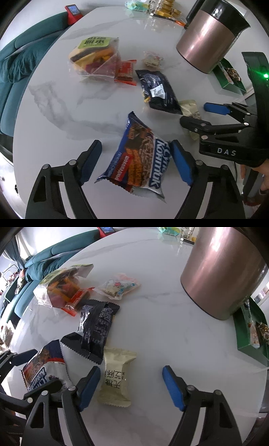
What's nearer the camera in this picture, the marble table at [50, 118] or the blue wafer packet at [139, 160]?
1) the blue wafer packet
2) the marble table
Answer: 1
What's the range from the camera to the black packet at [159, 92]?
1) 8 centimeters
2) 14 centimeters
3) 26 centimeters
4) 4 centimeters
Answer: 2
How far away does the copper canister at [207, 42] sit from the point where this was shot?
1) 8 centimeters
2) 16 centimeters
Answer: 2
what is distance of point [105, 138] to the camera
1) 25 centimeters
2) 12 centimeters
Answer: 2
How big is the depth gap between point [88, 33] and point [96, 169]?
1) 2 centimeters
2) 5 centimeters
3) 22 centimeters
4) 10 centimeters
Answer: 4
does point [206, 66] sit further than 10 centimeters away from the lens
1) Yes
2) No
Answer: 1
